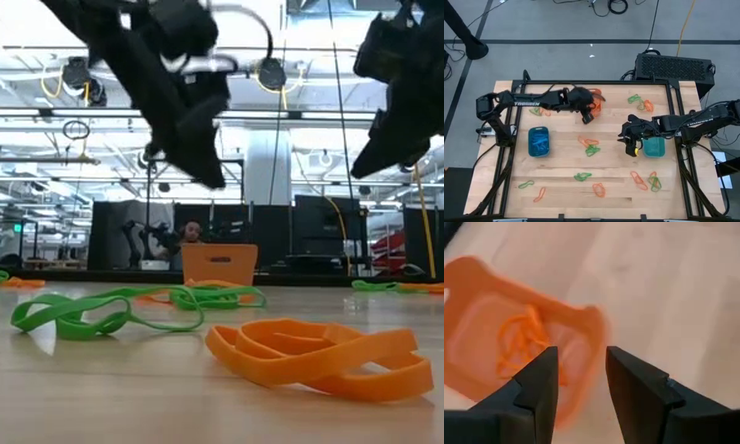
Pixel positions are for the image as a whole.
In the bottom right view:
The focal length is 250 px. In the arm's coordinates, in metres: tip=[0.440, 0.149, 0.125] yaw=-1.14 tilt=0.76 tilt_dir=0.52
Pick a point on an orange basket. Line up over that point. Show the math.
Orange basket: pixel (493, 345)
Where the gripper would land: (582, 393)
Gap right in the image: about -0.085 m
Gap up in the image: about 0.047 m
Image right, in the arm's axes = (cos(yaw), sin(yaw)) = (cos(-1.14), sin(-1.14)) = (0.418, -0.909)
Image up, in the arm's axes = (-sin(yaw), cos(yaw)) = (0.909, 0.418)
Move = gap right * image right + gap up * image up = -0.085 * (0.418, -0.909) + 0.047 * (0.909, 0.418) = (0.007, 0.097) m
New position = tip + move = (0.440, 0.149) + (0.007, 0.097) = (0.447, 0.246) m
Length of the move = sqrt(0.007^2 + 0.097^2) = 0.097 m
Lined up before the move (within 0.02 m)? 0.097 >= 0.02, so no
